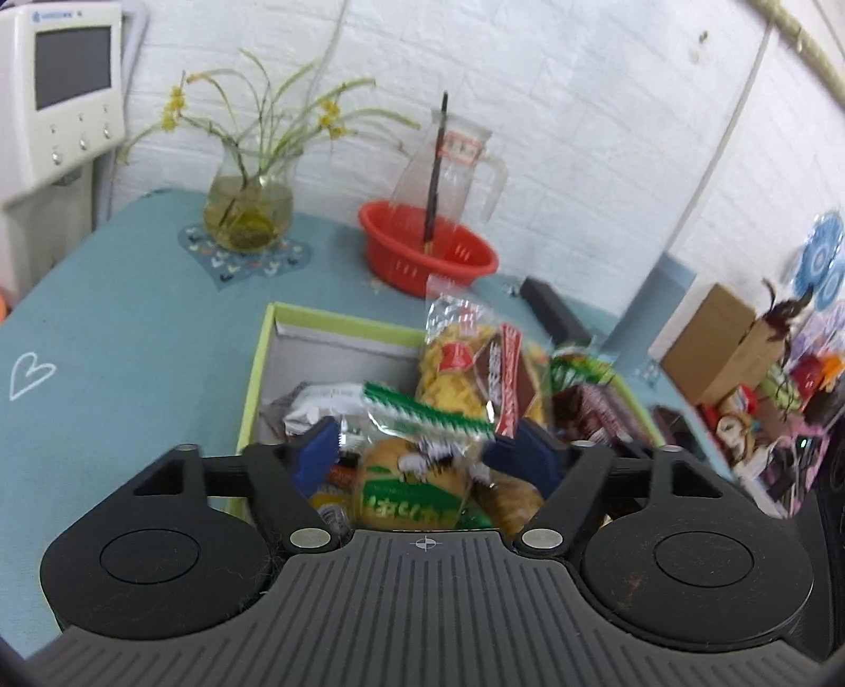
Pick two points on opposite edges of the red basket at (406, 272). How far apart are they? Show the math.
Actual size ≈ 13.9 cm
Edges: (365, 231), (479, 276)
Size in pixels = √((479 - 365)² + (276 - 231)²) = 123 px
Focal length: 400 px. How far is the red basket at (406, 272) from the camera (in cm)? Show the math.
Distance = focal length · actual size / size in pixels = 400 · 13.9 / 123 = 45.2 cm
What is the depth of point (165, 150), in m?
0.435
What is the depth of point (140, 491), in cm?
6.7
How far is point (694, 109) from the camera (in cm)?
49.5
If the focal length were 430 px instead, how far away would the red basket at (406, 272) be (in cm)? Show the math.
Distance = focal length · actual size / size in pixels = 430 · 13.9 / 123 = 48.6 cm
